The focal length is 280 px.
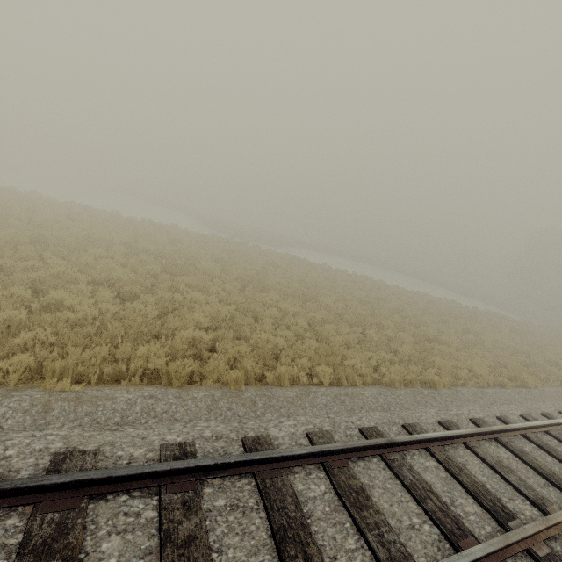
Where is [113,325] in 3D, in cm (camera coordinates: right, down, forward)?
(-401, 106, 674)

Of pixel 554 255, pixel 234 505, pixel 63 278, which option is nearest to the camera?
pixel 234 505

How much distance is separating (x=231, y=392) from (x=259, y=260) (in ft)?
51.0

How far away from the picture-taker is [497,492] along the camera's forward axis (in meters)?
4.43

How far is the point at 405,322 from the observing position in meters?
15.6

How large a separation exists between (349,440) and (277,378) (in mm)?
2188

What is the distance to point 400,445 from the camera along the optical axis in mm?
4688

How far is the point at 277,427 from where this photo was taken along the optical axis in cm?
447

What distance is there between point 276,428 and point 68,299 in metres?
5.78

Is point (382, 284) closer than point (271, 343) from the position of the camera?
No

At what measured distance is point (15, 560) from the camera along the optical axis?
2.19 metres

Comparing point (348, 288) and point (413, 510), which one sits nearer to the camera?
point (413, 510)

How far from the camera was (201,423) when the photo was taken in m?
4.21

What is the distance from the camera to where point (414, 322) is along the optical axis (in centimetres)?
1545

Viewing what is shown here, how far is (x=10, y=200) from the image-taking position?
1714cm

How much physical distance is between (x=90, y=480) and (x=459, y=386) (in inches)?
389

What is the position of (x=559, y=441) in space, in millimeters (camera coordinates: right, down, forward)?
(6472, 3720, 6523)

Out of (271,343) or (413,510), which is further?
(271,343)

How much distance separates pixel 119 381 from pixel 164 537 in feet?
11.4

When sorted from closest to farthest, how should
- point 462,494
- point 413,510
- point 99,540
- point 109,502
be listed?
1. point 99,540
2. point 109,502
3. point 413,510
4. point 462,494

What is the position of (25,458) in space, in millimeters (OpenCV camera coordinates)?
(-2704, 1885, 2979)

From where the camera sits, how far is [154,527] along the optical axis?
271 cm
